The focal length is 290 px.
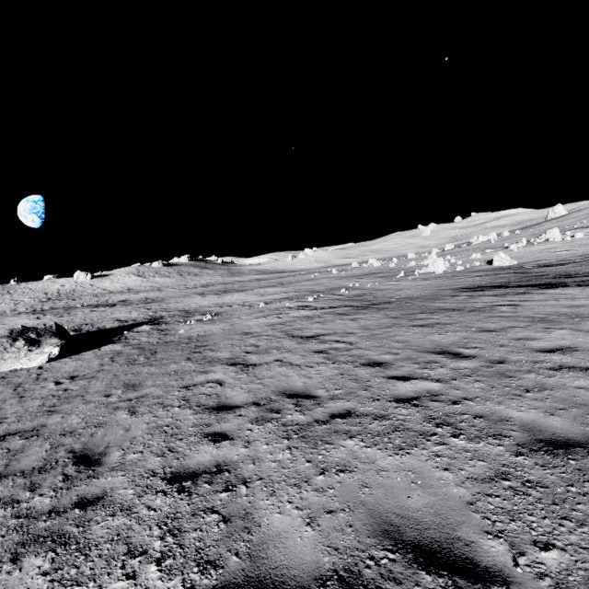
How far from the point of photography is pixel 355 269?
50.3 meters

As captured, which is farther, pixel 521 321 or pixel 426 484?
pixel 521 321

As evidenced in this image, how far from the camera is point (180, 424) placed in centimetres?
614

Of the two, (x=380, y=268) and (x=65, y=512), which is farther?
(x=380, y=268)

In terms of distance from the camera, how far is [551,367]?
616 centimetres

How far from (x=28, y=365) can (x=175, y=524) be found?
15.6 m

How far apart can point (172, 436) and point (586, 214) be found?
214ft

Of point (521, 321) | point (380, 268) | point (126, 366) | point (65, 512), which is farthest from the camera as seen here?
point (380, 268)

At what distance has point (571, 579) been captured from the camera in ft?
8.02

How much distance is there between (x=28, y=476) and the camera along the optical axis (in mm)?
5160

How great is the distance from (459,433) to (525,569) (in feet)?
6.60

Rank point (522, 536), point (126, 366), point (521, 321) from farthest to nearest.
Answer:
point (126, 366), point (521, 321), point (522, 536)

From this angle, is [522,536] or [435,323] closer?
[522,536]

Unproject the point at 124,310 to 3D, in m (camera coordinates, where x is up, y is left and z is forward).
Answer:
(-1.79, 18.86, 32.72)

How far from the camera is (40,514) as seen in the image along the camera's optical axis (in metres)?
4.15

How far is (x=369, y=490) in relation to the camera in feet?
12.0

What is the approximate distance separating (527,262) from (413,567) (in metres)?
30.1

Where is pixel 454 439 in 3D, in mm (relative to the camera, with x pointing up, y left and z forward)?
(-2149, -2368, 4367)

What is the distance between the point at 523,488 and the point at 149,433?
616 centimetres

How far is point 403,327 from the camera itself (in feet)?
36.2

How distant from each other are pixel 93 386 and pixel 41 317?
3419cm

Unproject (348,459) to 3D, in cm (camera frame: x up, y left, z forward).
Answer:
(-240, -78, 428)

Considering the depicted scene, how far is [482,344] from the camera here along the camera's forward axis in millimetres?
8055
